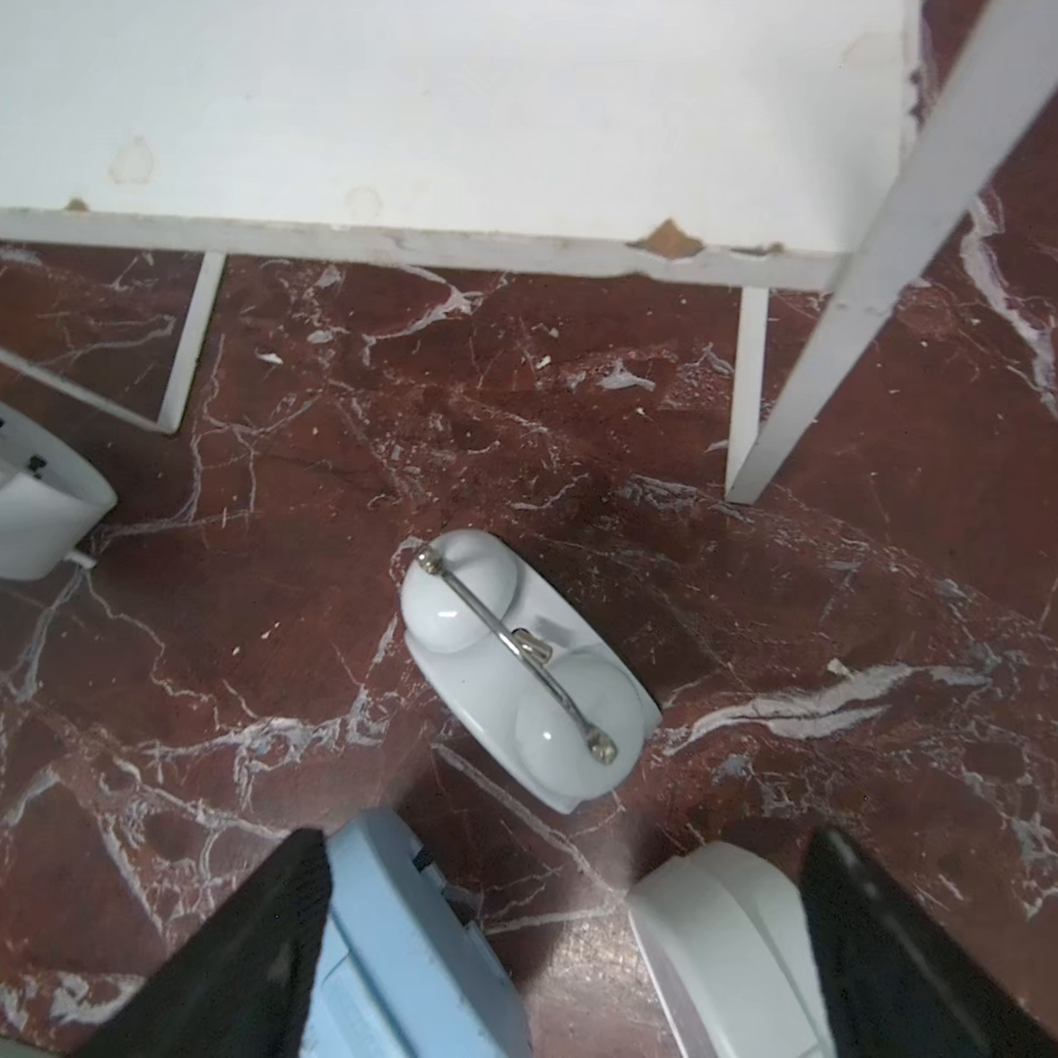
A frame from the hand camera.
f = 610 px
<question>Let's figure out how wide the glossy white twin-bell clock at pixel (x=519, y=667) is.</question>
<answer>Approximately 4.4 centimeters.</answer>
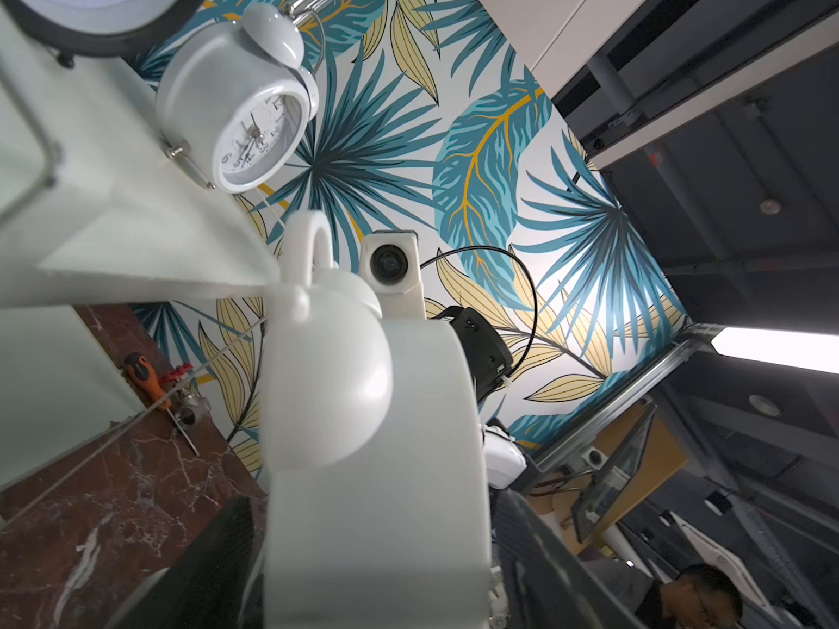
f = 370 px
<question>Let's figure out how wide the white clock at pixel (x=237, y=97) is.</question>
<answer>Approximately 9.3 centimeters.</answer>
